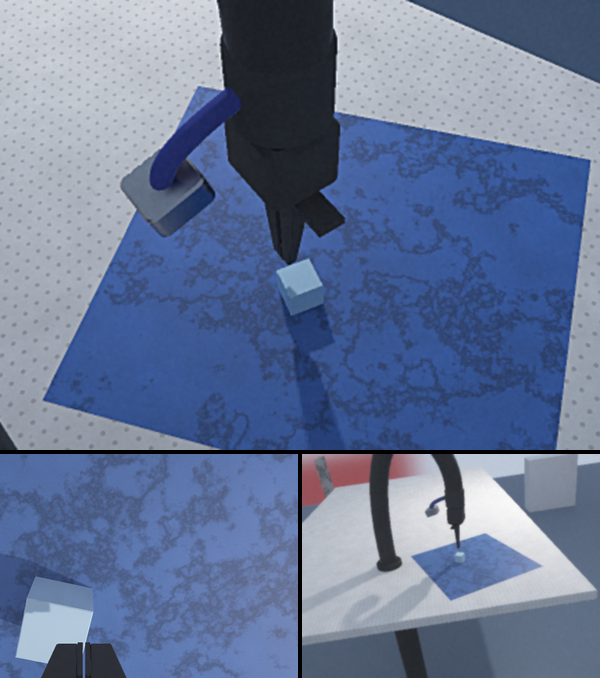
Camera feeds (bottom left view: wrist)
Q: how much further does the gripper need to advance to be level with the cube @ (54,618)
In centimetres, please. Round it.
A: 2
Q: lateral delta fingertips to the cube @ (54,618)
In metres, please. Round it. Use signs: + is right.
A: -0.01
